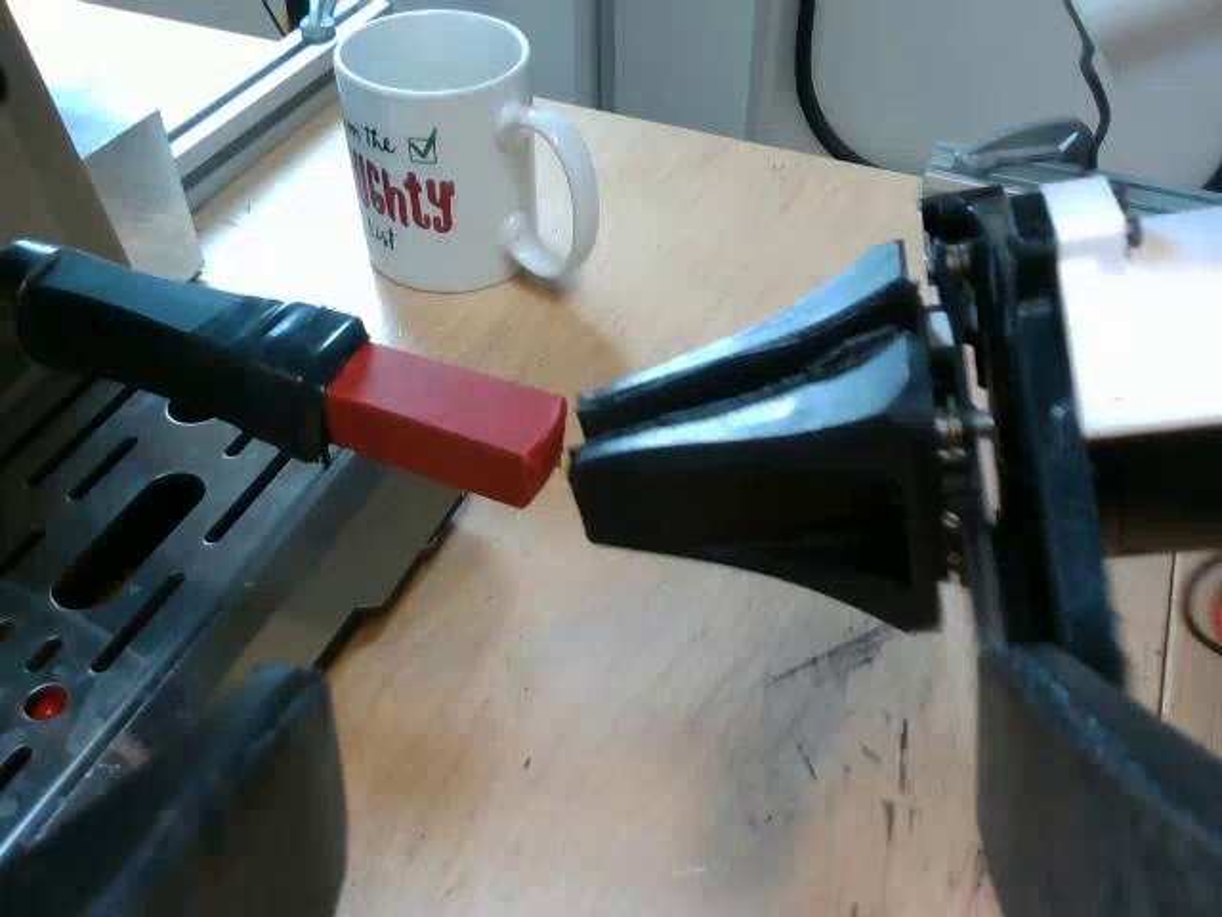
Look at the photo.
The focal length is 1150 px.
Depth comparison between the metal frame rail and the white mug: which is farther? metal frame rail
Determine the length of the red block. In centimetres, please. 4.9
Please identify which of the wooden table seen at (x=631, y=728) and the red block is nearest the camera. red block
